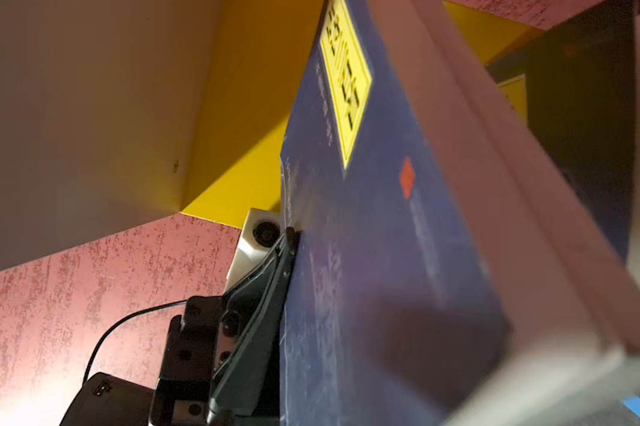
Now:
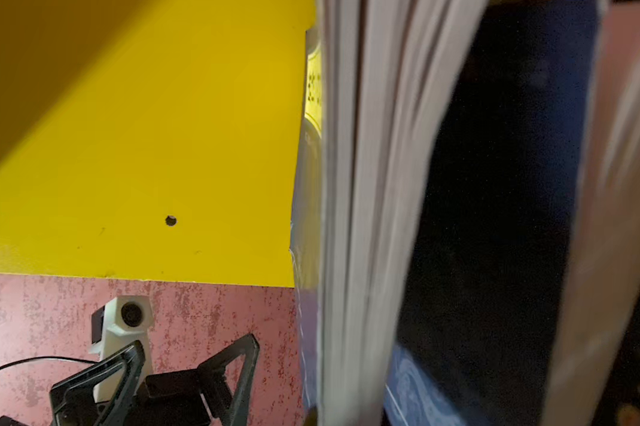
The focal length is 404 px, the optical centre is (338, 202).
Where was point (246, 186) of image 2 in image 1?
hidden
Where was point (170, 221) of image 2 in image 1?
hidden
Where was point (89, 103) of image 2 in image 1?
hidden
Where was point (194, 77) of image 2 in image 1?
hidden
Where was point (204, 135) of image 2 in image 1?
hidden
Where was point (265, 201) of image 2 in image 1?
hidden
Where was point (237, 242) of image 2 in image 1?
hidden
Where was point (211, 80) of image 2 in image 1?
hidden
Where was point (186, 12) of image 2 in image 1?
hidden
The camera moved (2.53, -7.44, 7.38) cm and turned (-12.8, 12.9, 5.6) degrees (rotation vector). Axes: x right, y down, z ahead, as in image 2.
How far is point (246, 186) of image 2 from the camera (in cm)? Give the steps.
Same point in image 1: hidden, so can't triangulate
Estimated depth: about 23.3 cm
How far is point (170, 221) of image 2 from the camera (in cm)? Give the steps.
Same point in image 1: hidden, so can't triangulate
Estimated depth: about 22.9 cm
